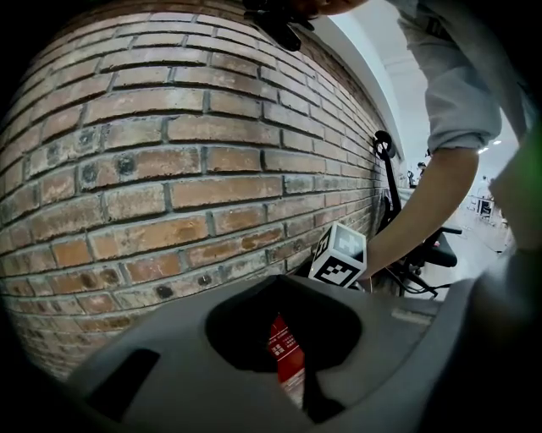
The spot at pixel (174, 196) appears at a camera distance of 0.183 metres.
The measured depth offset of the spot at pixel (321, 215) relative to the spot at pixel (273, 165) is 0.142 metres.
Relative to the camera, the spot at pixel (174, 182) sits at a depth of 0.180 metres.
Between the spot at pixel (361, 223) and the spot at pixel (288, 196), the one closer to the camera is the spot at pixel (288, 196).
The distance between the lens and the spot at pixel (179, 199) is 0.190 metres.
